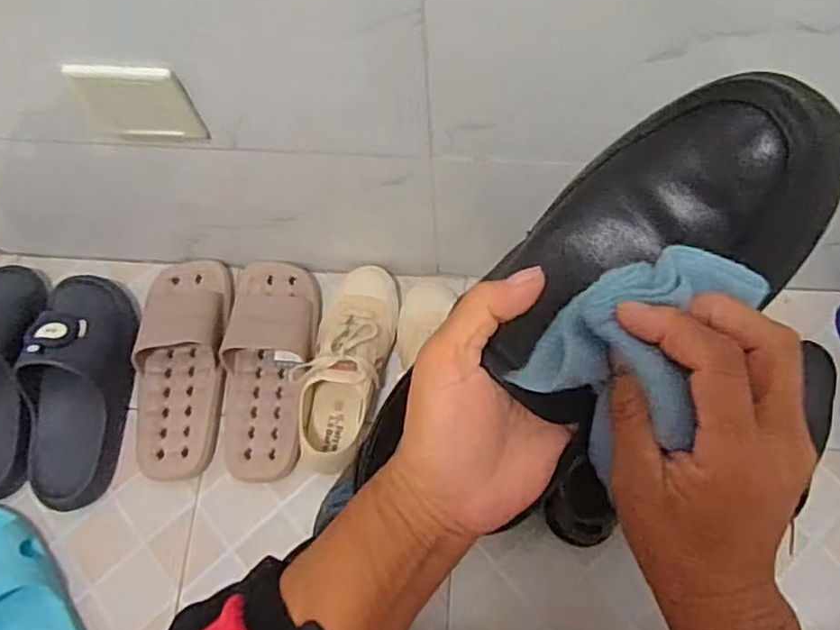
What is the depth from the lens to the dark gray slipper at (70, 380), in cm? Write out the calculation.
Edge pixels: (83, 275), (62, 513)
True size across the line of sight ≈ 28.0 cm
Apparent size = √((83 - 62)² + (513 - 275)²) = 239 px
Focal length ≈ 650 px
Depth = focal length · true size / apparent size = 650 · 28.0 / 239 = 76.2 cm
